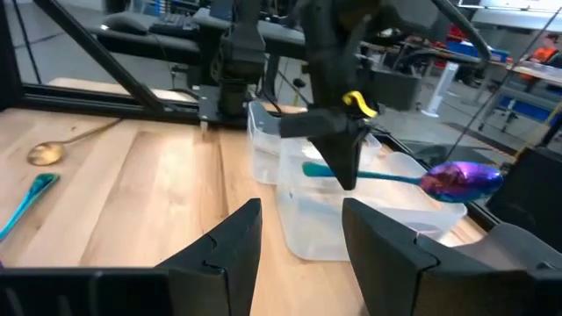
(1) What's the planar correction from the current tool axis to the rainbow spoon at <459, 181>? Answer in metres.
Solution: Right 0.141 metres / down 0.045 metres.
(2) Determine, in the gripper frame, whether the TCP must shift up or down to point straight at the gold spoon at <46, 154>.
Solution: Down.
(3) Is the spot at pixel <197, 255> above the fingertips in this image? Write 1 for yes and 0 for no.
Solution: 0.
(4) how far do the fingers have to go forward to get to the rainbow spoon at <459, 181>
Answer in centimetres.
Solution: 12.1 centimetres.
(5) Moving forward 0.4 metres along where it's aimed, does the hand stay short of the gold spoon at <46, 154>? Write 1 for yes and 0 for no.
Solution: 0
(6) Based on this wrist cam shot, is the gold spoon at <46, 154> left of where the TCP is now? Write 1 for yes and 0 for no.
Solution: 1
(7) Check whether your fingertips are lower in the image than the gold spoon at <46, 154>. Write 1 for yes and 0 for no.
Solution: 1.
